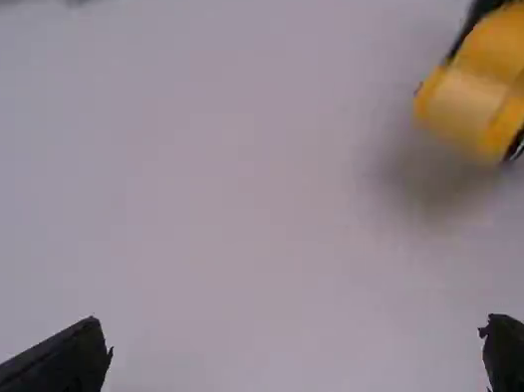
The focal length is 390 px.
gripper to the dark wheel located at 520,141: go left or go right? -> right
How much higher or lower than the tool line is the dark wheel located at 520,141, as seen by the wrist camera? -> up by 0.5 in
